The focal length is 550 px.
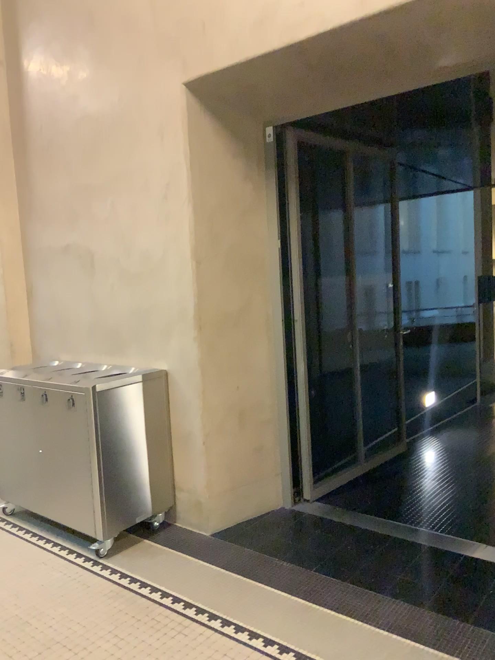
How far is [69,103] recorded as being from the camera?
3.83 meters

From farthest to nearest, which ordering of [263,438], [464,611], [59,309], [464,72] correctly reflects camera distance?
[59,309]
[263,438]
[464,72]
[464,611]

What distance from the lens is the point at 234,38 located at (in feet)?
9.48

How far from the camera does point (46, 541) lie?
332 centimetres

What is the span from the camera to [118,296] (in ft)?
12.2

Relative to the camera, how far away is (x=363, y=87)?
2967 millimetres

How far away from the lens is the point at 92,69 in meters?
3.63

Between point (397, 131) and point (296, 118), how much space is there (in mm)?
1293

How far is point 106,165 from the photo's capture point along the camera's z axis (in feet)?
12.0

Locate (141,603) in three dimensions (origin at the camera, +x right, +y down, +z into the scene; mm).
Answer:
(-504, 1352, 2645)

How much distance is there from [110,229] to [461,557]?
114 inches

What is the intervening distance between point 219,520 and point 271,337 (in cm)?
121

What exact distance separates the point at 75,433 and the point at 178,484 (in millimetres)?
735

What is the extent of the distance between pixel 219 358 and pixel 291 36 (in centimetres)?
181

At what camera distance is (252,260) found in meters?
3.52

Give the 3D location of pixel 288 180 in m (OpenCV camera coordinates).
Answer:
(0.27, -0.92, 3.54)

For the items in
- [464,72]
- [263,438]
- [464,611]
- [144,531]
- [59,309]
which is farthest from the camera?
[59,309]

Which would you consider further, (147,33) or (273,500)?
(273,500)

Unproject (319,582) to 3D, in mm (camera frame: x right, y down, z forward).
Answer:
(366, 1299, 2744)

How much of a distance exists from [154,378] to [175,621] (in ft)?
4.37

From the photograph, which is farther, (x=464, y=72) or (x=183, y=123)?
(x=183, y=123)

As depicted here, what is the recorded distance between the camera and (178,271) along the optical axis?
3.31 m

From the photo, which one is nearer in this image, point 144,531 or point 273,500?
point 144,531
